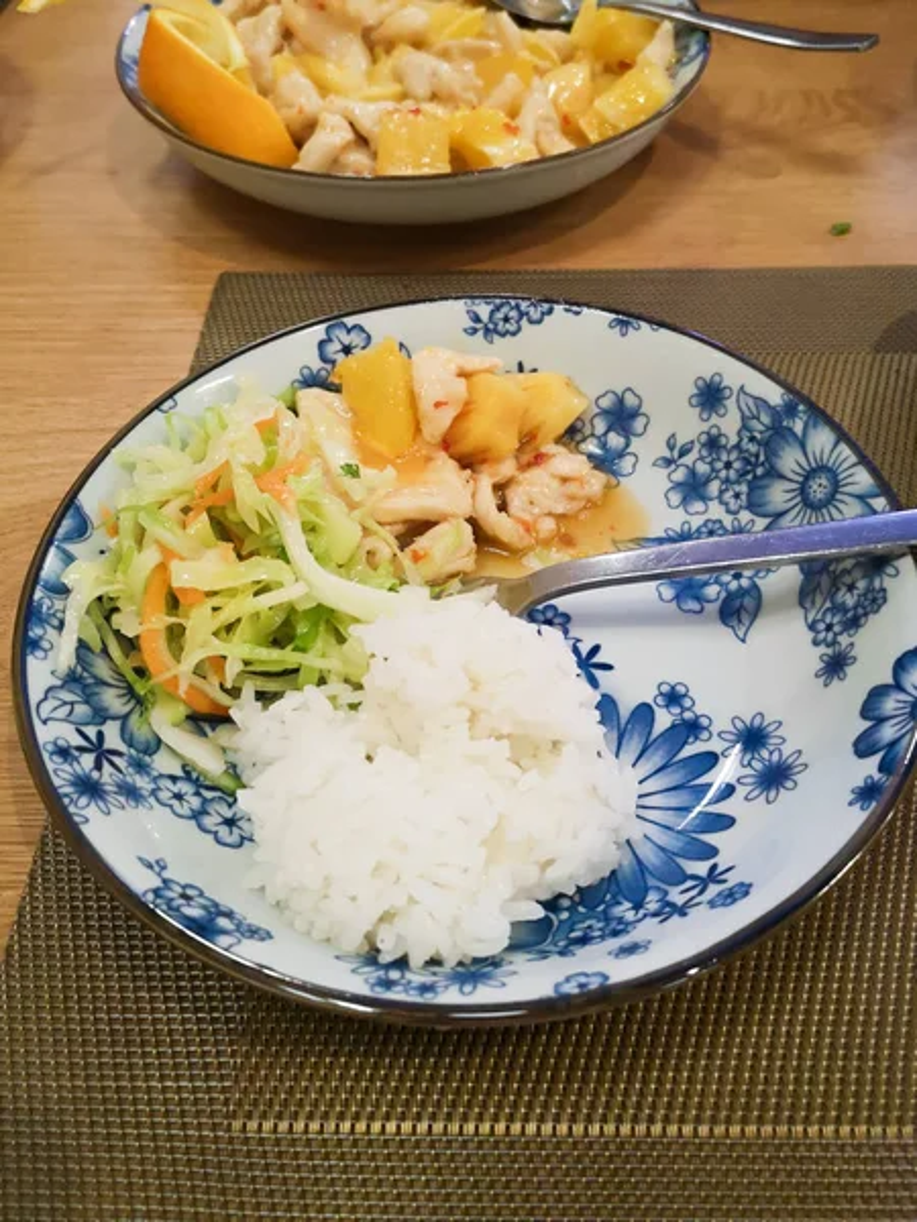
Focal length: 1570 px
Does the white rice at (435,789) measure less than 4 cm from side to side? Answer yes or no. No.
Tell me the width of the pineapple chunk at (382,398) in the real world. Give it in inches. 0.7 in or so.
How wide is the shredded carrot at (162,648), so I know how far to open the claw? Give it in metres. 0.007 m or so.
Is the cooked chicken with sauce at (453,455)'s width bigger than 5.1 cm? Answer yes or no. Yes.
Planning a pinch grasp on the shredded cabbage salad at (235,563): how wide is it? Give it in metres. Maybe 0.081 m.
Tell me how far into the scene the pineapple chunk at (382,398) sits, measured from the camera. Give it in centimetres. Its depth is about 43.8 cm.
